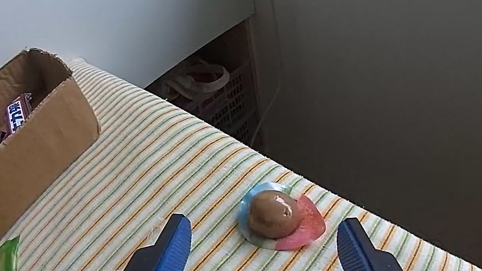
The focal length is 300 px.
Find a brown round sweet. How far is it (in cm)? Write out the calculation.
Location: (274, 215)
Edge pixels: (249, 211), (301, 218)
Size in pixels = √((301 - 249)² + (218 - 211)²) = 52 px
True size ≈ 2.9 cm
Distance from the camera = focal length × true size / size in pixels = 300 × 2.9 / 52 = 16.7 cm
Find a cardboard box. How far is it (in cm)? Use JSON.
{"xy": [60, 128], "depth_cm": 19.3}
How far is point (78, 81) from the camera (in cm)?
30.3
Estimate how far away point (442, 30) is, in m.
0.387
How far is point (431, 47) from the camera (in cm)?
41.7
